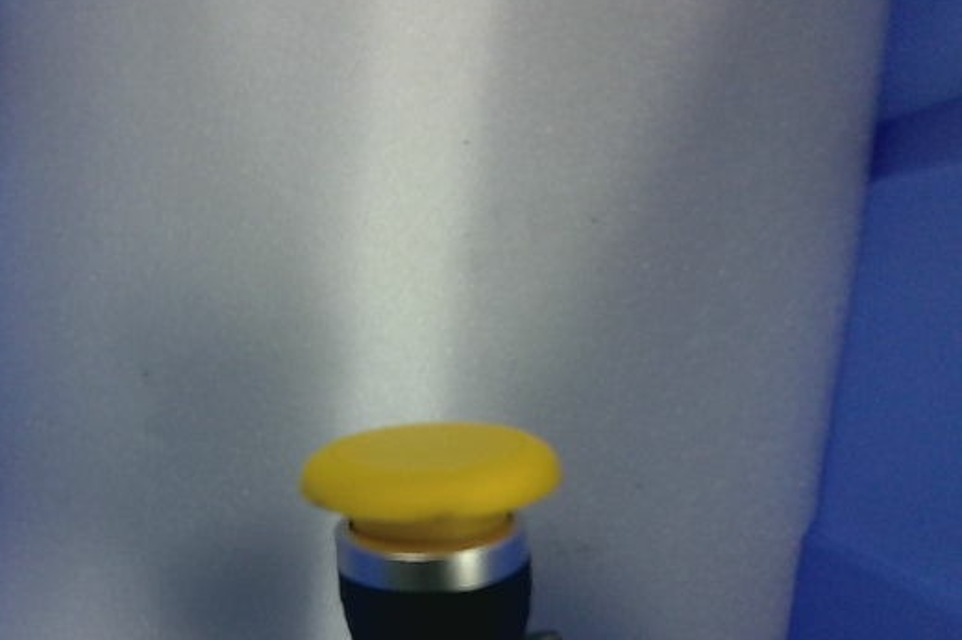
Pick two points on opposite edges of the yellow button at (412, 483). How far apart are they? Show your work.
Actual size ≈ 4.5 cm
Edges: (302, 483), (557, 483)
Apparent size = 557 - 302 = 255 px
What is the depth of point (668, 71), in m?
0.172
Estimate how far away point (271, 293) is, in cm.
17.5
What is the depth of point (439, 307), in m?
0.176
